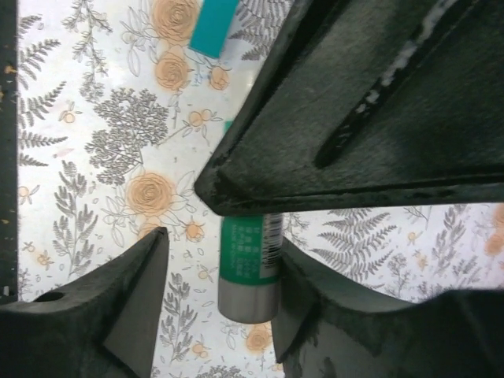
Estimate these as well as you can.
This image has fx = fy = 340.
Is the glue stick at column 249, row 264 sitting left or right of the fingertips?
right
